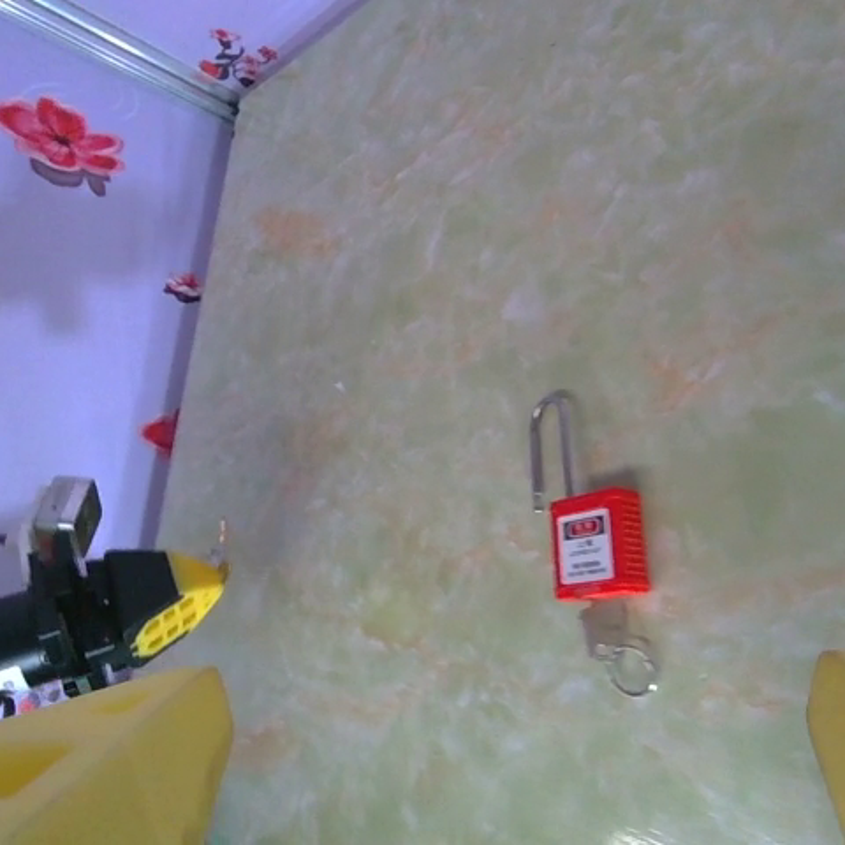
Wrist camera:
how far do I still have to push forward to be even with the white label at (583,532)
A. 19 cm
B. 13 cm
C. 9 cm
A.
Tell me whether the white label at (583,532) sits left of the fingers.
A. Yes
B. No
B.
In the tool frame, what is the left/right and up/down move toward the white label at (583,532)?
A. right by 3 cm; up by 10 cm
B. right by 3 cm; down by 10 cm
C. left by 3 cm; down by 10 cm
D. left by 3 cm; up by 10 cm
B.
